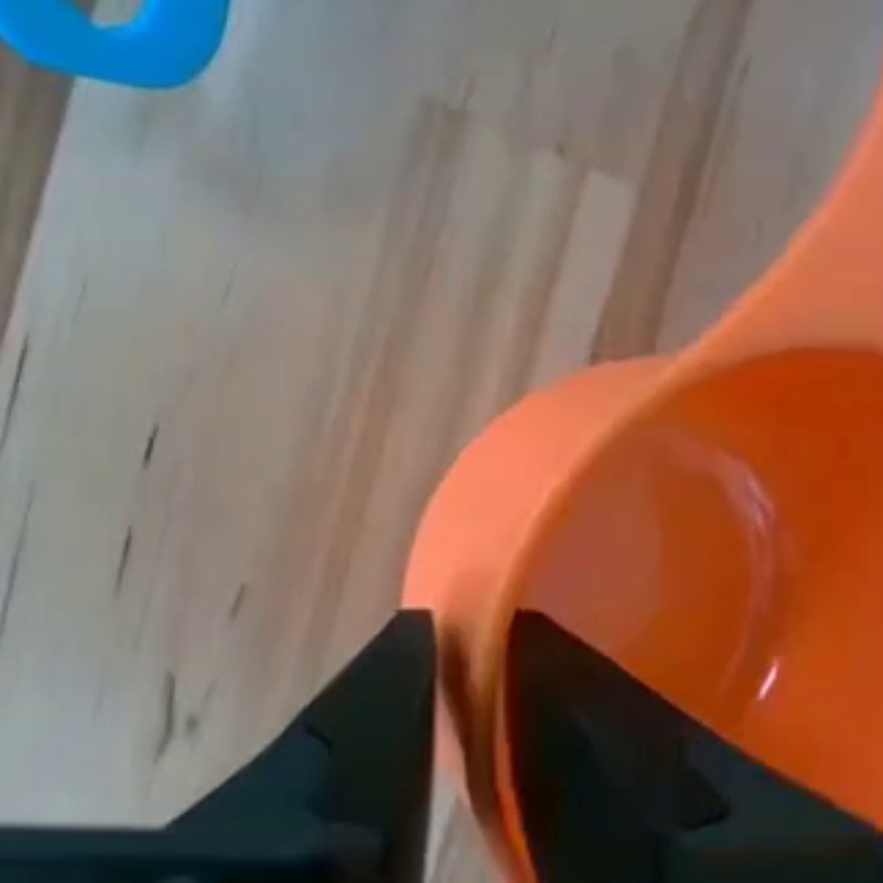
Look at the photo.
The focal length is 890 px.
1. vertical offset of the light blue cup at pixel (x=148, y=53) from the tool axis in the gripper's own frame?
Up by 2.8 inches.
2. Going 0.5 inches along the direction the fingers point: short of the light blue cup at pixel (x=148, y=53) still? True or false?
True.
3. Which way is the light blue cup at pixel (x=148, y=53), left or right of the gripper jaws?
Left.
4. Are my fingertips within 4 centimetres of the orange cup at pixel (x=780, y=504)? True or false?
False.
